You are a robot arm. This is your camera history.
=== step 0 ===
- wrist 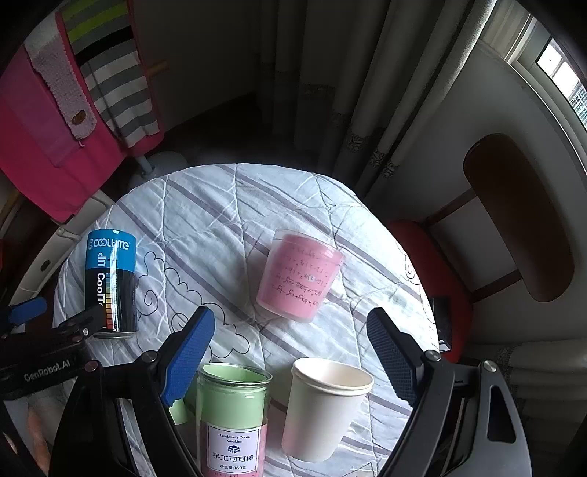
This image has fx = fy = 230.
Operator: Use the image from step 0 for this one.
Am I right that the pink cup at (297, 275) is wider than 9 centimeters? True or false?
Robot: false
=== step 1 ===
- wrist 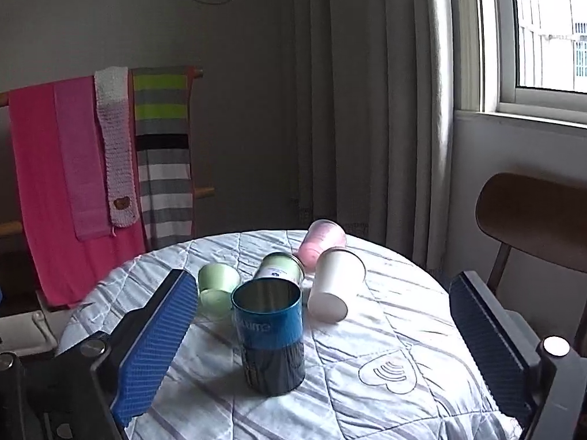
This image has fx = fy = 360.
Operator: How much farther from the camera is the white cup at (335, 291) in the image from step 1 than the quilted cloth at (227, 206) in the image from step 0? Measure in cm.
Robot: 16.6
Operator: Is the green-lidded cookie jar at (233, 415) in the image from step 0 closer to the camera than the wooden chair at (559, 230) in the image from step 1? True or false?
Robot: true
